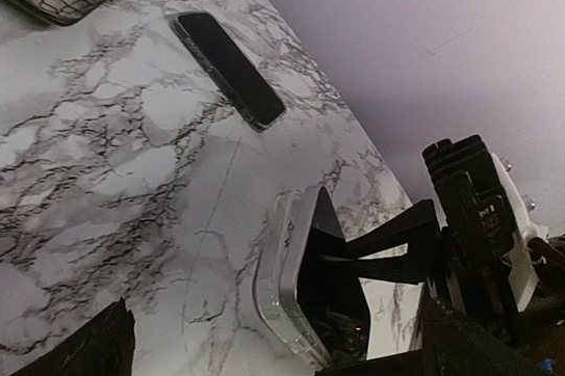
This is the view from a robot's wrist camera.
After giving the photo a quarter turn to the left, is the gripper above or below the black phone at pixel (217,53)?
1: below
2: above
2
Should a hand pushing the black phone at pixel (217,53) toward the gripper rest on its right side, camera's view?
1: no
2: yes
1
